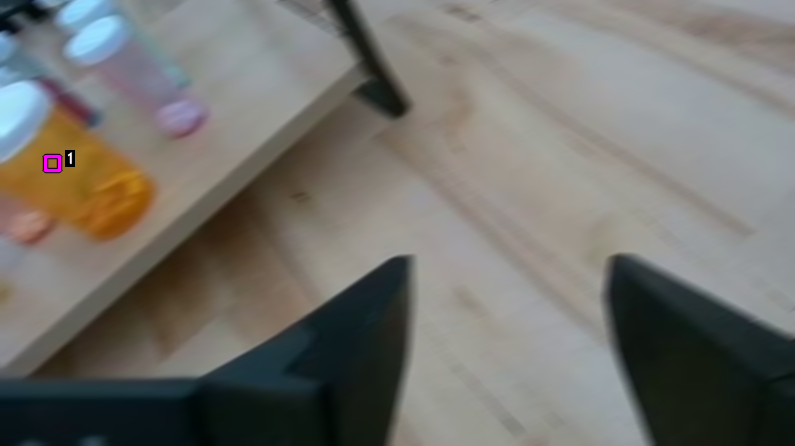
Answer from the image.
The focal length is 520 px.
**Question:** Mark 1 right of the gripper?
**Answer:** no

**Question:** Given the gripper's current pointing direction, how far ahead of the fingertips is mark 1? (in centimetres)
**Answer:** 11.2 centimetres

